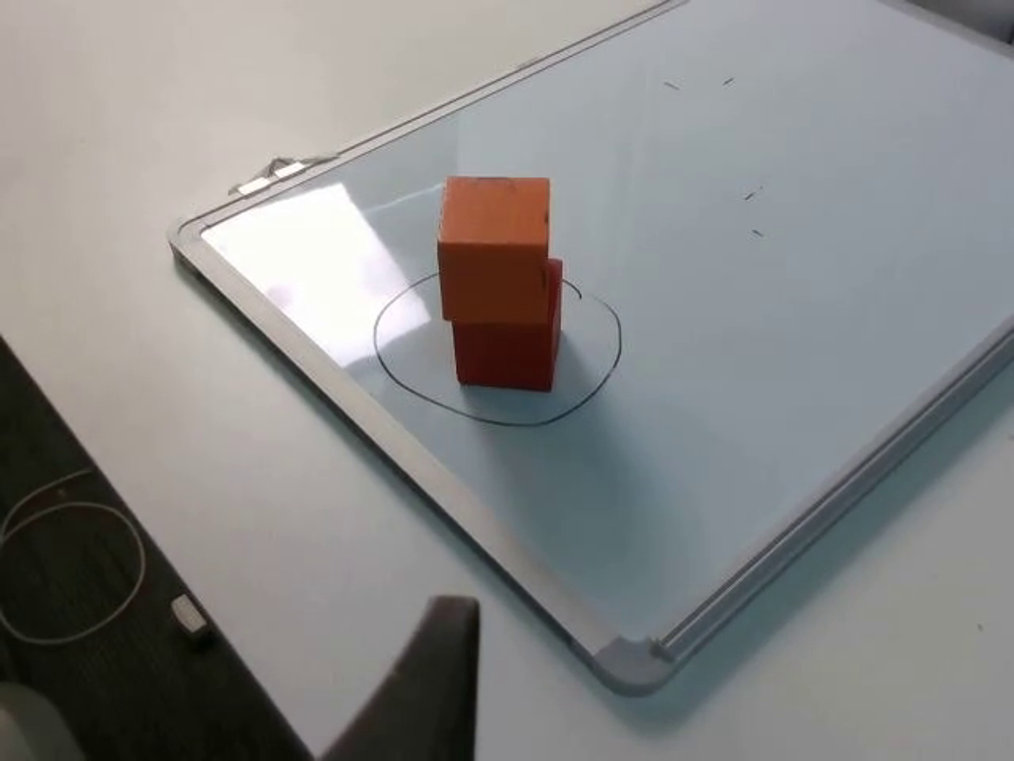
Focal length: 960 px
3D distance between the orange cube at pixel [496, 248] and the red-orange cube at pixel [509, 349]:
7 centimeters
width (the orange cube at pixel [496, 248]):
5 centimeters
